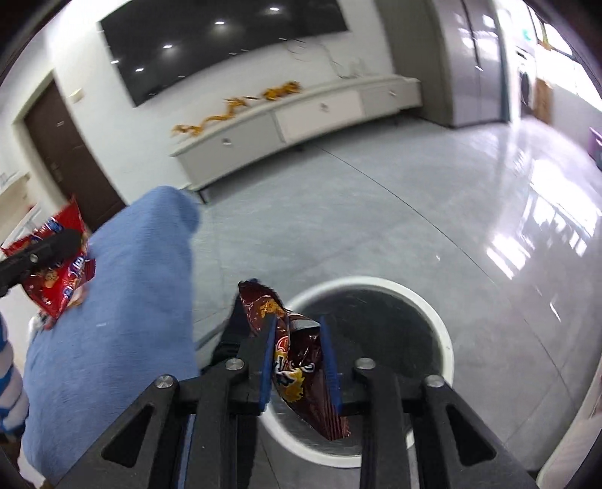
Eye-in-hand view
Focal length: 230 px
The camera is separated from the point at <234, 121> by 1.116 m.
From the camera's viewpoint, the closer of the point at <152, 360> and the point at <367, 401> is the point at <367, 401>.
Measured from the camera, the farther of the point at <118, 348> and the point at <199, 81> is the point at <199, 81>.
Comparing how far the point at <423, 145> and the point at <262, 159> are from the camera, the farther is the point at <262, 159>.
